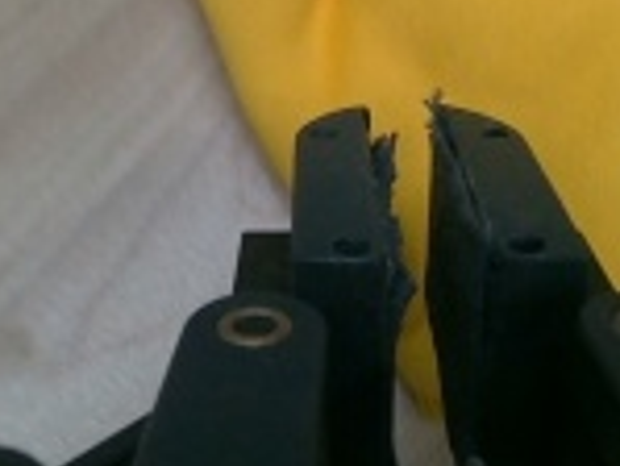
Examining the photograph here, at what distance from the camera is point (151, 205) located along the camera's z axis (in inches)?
4.80

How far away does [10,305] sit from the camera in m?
0.118

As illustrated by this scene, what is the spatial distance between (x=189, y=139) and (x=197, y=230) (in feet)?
0.043

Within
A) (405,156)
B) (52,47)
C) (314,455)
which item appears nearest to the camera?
(314,455)

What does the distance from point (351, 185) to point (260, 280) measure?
0.012 m

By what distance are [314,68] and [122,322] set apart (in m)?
0.042

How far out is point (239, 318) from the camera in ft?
0.242

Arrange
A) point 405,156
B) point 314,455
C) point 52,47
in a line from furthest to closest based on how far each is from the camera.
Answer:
point 52,47, point 405,156, point 314,455

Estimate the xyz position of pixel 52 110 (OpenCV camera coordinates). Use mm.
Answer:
(-36, -17, 125)

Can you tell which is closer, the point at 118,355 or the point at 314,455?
the point at 314,455

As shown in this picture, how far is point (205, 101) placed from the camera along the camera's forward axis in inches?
4.95

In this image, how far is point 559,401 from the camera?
78 mm

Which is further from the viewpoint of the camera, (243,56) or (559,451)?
(243,56)

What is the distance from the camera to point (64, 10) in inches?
5.06

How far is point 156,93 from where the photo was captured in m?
0.126

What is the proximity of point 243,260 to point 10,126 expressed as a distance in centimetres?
5.3

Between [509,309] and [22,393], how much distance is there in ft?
0.221

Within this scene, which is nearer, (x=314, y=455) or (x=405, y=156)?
(x=314, y=455)

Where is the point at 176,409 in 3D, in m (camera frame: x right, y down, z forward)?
(-0.009, 0.012, 0.064)

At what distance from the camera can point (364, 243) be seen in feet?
0.255

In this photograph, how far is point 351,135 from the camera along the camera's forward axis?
9.3 cm

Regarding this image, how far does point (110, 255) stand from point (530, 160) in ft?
0.194

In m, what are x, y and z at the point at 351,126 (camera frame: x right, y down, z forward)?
(0.004, -0.011, 0.095)
